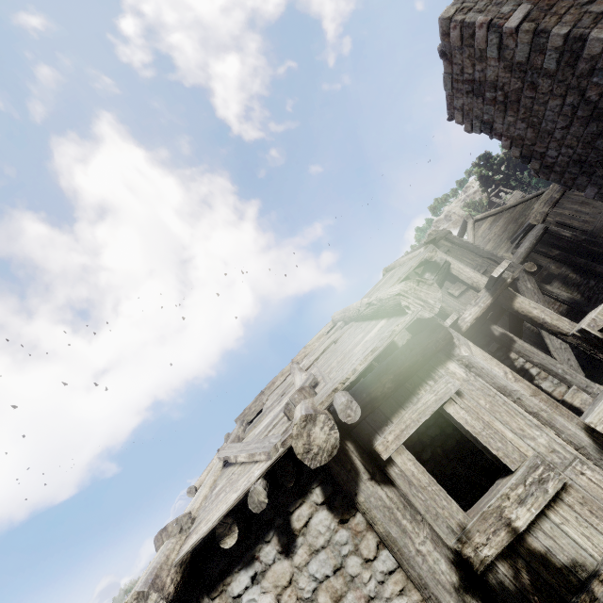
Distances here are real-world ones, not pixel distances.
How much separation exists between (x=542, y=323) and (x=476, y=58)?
9.06 metres

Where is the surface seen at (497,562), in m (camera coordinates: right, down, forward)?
(2.03, 2.71, 3.14)

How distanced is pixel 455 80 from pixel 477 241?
9655 mm

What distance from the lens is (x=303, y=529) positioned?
12.2 ft

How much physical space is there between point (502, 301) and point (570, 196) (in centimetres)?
1614

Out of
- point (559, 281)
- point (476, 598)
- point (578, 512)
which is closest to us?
point (476, 598)

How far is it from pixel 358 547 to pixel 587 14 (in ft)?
41.0

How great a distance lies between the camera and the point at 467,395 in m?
3.91

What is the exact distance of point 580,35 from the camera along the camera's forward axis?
7.45 m

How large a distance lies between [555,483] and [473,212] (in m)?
66.4

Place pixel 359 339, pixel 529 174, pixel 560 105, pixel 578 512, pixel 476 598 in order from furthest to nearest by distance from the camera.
pixel 529 174, pixel 560 105, pixel 359 339, pixel 578 512, pixel 476 598

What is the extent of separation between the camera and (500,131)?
38.3 ft

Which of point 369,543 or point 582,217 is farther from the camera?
point 582,217

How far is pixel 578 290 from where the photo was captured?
15227 millimetres

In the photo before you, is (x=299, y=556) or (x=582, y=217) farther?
(x=582, y=217)

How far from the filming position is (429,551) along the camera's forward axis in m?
3.15

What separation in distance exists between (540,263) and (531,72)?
1067 centimetres

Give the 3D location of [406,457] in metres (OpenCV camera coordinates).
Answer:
(1.32, 1.96, 3.79)

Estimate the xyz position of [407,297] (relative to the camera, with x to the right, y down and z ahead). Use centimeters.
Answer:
(140, -6, 399)

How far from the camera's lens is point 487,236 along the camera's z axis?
1797 centimetres

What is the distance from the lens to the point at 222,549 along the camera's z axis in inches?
154

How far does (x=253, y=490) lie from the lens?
348 centimetres

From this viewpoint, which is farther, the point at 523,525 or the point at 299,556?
the point at 299,556
